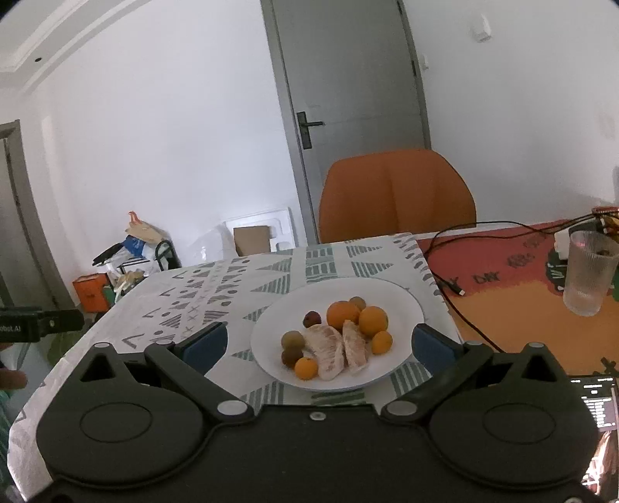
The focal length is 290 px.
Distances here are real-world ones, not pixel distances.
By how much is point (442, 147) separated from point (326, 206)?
108.6 centimetres

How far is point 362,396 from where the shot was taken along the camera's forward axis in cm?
27.4

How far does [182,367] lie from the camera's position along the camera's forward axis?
0.071m

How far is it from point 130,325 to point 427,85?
6.027ft

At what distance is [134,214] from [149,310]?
70.20 inches

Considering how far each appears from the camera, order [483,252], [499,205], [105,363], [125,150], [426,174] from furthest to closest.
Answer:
1. [125,150]
2. [499,205]
3. [426,174]
4. [483,252]
5. [105,363]

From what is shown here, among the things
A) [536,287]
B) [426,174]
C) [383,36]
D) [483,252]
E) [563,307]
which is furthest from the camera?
[383,36]

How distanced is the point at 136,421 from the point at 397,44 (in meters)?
2.016

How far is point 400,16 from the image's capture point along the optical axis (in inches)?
52.05

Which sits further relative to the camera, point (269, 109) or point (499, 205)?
point (269, 109)

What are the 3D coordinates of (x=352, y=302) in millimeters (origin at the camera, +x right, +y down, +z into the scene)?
(43, 59, 365)

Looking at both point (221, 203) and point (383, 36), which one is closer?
point (383, 36)

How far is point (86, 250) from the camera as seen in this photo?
2041 mm

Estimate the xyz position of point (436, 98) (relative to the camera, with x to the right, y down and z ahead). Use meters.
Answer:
(0.677, -0.904, 1.384)

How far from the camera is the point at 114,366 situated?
0.062 m

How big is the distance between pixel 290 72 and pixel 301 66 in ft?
0.270

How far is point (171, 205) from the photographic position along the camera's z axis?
1887 millimetres

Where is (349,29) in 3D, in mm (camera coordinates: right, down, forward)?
(193, -1414, 1391)

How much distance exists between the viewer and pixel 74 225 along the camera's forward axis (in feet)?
6.370

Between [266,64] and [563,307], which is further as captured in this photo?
[266,64]

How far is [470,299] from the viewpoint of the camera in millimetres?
385

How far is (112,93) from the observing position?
1.517 metres

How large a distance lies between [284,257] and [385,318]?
34.8 cm
